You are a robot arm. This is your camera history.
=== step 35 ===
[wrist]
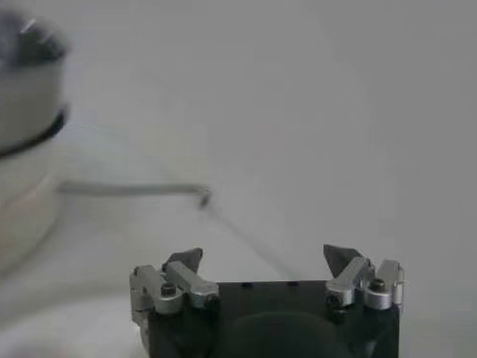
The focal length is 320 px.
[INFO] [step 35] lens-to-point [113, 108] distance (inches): 25.1
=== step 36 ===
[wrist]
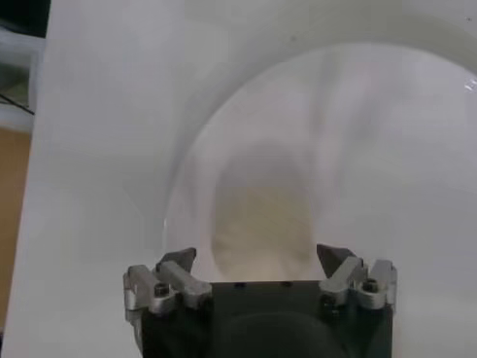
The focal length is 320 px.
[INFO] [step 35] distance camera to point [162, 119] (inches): 22.4
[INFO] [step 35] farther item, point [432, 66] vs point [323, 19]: point [323, 19]
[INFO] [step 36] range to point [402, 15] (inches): 10.7
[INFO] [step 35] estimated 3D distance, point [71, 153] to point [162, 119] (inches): 7.7
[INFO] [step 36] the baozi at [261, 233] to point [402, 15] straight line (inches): 8.8
